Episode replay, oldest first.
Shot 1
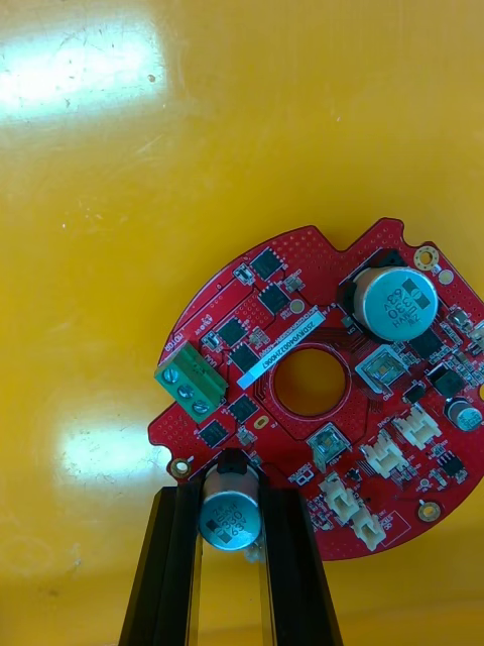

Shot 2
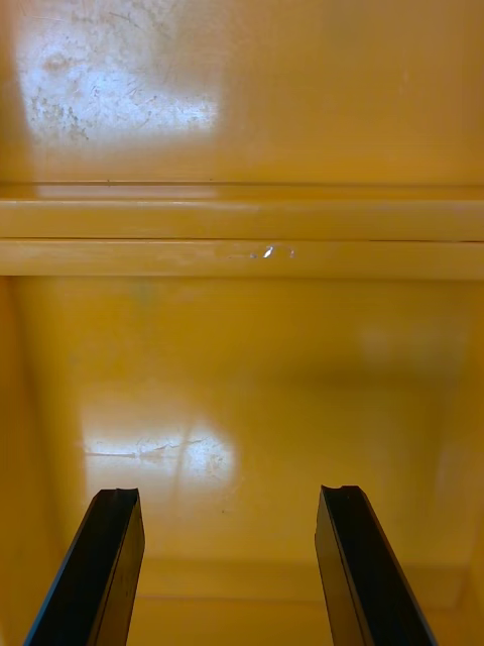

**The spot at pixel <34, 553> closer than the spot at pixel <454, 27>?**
no

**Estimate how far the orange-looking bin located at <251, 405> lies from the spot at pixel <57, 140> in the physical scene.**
186 millimeters

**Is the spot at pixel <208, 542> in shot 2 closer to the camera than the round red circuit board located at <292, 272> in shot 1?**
no

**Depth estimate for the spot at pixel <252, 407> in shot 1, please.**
108 millimeters

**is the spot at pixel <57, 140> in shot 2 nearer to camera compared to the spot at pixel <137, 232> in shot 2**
no

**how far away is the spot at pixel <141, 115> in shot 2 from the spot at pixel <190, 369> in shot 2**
143 millimeters

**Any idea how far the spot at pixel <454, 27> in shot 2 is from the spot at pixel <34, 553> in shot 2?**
387 millimeters

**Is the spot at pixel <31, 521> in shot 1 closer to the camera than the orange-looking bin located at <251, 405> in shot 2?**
yes

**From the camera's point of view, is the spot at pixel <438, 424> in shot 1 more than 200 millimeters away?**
no

